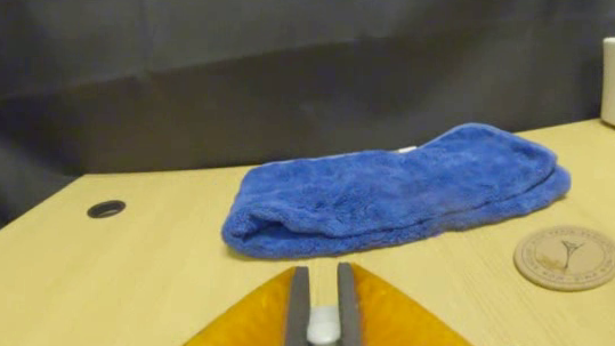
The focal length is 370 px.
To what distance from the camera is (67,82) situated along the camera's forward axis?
0.510 m

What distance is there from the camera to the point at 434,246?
31.8 centimetres

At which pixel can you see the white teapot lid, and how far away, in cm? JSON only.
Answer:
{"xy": [324, 328], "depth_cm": 10.2}

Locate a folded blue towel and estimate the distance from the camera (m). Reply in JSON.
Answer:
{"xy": [398, 187], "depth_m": 0.367}

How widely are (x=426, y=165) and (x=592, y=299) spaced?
257 mm

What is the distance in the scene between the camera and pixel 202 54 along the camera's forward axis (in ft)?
1.667

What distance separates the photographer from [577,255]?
24.0 centimetres

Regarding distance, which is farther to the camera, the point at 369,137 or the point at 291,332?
the point at 369,137

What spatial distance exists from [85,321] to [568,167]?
1.873ft

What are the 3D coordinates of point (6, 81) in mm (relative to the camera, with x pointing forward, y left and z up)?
(489, 565, 159)

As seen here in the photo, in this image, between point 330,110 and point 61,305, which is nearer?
point 61,305

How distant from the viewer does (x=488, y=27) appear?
49.9 cm

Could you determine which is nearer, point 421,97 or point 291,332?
point 291,332

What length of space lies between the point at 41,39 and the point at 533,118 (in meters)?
0.891

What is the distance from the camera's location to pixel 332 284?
11.27 inches

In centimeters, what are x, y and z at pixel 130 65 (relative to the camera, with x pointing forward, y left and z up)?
(50.8, 28.4, 18.2)

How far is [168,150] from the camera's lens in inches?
22.88

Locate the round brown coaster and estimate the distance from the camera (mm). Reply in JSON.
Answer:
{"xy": [567, 258], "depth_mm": 240}

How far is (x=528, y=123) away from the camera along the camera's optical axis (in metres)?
0.572

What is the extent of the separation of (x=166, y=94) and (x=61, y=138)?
0.246 m
